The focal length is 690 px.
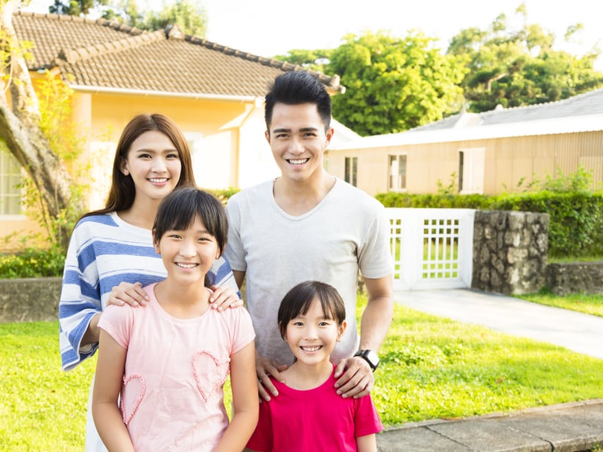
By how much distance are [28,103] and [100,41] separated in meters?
7.27

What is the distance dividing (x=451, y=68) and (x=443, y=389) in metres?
37.5

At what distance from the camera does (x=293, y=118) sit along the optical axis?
2.50 m

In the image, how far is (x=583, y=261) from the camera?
36.5 ft

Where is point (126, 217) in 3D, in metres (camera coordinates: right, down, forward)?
(-0.65, -0.03, 2.55)

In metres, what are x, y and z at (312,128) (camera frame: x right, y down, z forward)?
(0.04, -0.36, 2.51)

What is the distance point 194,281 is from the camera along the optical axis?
2174 millimetres

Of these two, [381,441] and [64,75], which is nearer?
[381,441]

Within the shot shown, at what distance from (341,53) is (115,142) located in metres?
30.5

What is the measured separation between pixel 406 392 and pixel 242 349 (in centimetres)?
356

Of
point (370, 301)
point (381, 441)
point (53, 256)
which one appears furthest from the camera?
point (53, 256)

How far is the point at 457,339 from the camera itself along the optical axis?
24.5ft

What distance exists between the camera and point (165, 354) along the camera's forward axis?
217cm

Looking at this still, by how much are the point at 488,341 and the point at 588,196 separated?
5301 mm

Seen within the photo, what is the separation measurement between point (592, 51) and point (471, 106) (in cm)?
1568

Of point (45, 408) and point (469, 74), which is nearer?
point (45, 408)

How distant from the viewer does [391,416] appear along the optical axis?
4.93m

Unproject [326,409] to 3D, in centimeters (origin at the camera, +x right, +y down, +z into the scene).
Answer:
(9, 66, 247)

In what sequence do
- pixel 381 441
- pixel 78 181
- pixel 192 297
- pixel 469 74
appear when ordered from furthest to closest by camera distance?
pixel 469 74, pixel 78 181, pixel 381 441, pixel 192 297

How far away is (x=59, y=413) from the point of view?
4.83m

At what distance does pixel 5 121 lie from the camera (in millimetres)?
8502

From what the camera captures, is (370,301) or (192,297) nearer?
(192,297)

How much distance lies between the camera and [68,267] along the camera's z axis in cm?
247
